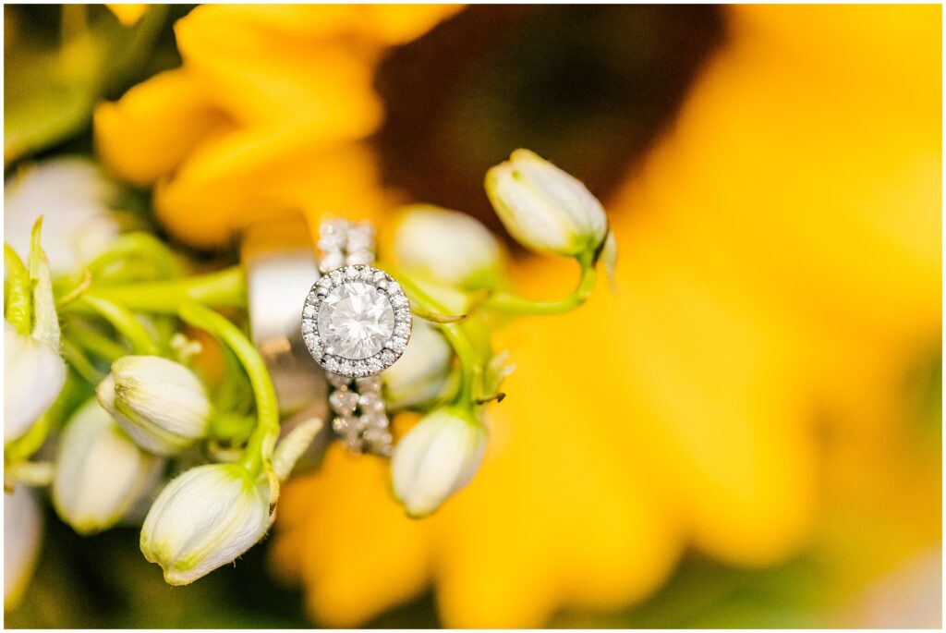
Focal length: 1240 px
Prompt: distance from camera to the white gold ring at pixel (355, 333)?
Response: Approximately 0.106 m

